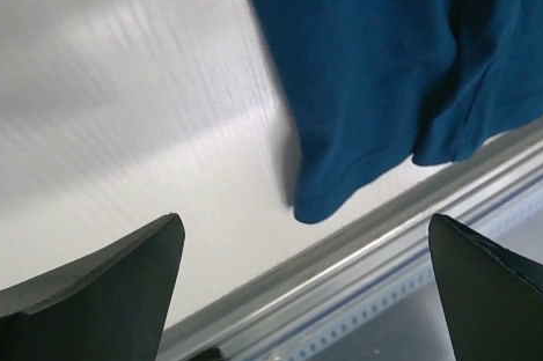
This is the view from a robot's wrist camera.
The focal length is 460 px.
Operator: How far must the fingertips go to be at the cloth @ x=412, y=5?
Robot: 11.3 cm
